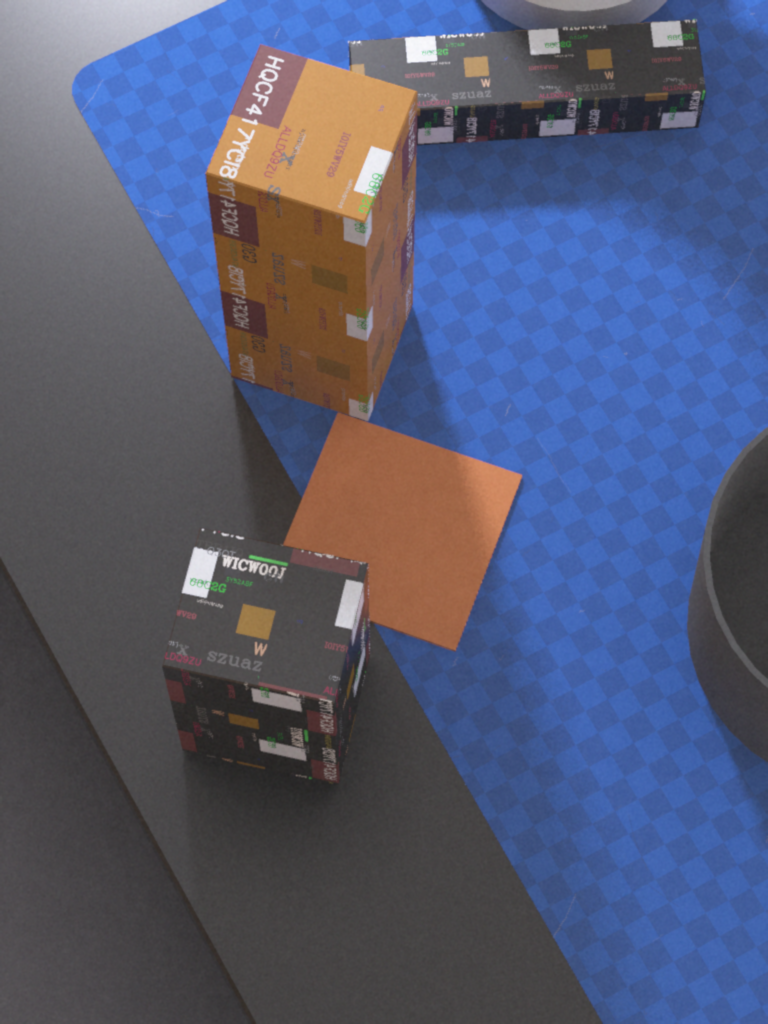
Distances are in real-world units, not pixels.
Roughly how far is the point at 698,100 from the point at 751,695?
33.9 cm

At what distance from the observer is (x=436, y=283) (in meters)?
1.373

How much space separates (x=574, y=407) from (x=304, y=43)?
10.06 inches

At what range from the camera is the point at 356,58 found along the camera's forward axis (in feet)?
4.525

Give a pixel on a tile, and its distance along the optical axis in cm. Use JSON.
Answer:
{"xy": [406, 524], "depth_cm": 132.1}

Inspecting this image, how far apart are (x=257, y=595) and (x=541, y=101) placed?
1.137 ft

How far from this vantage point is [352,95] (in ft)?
3.837

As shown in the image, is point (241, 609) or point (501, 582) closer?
point (241, 609)

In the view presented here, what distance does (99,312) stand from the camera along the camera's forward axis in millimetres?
1368

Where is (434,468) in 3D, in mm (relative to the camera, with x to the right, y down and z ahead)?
(25, -22, 1332)

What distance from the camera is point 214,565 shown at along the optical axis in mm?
1177

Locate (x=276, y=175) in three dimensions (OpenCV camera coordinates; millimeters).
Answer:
(-47, -146, 1155)

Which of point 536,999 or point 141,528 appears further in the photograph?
point 141,528

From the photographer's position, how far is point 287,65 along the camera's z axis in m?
1.175

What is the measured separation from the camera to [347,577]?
3.856ft

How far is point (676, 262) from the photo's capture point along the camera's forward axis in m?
1.378

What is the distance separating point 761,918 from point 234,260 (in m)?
0.395
